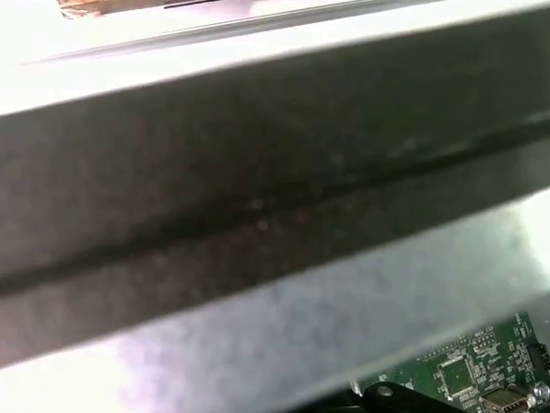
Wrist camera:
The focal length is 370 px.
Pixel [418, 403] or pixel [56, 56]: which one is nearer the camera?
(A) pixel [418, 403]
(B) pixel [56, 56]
A
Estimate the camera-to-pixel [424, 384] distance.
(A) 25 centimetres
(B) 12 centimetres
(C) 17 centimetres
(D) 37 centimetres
C
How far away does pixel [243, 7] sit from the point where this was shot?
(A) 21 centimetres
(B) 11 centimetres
A
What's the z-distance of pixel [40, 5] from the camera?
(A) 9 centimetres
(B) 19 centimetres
B
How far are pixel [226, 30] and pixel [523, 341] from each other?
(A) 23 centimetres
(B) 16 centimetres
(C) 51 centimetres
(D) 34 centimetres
A
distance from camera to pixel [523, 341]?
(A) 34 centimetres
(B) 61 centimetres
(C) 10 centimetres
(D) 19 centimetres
D
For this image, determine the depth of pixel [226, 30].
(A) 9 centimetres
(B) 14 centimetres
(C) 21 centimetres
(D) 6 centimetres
C
